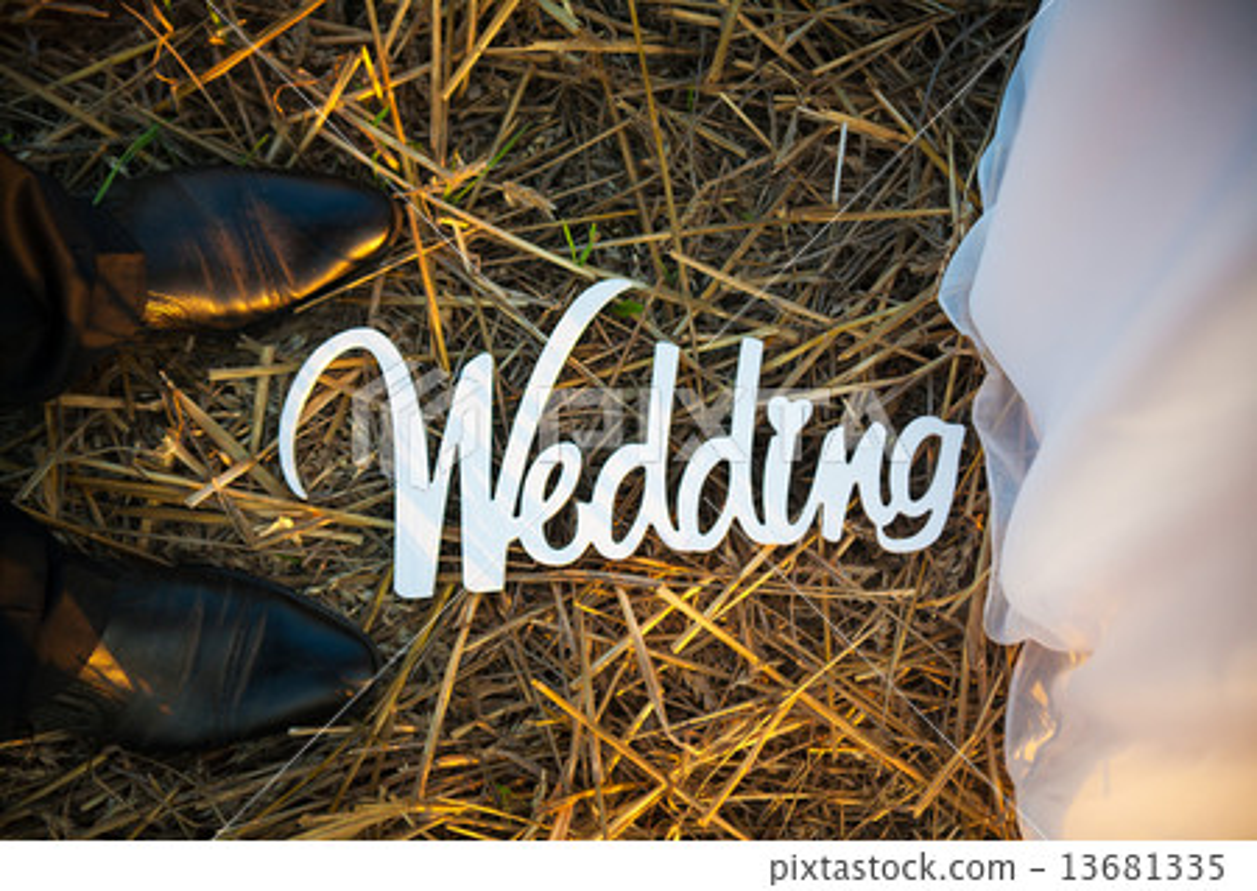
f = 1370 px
(1) Check: pixel (x=412, y=283) nearer than 200 centimetres to camera? True or false?
Solution: true
(2) Check: the wooden wedding sign nearer than 41 centimetres to camera? True or false?
Solution: false
(3) Check: the black leather shoe at (x=188, y=657) nearer than 30 centimetres to camera? True or false?
Solution: false
(4) Check: pixel (x=892, y=344) nearer than 200 centimetres to camera? True or false?
Solution: true
(5) Check: pixel (x=783, y=638) nearer than 150 centimetres to camera? True or false?
Solution: true
(6) Check: pixel (x=434, y=744) nearer than 200 centimetres to camera? True or false?
Solution: true
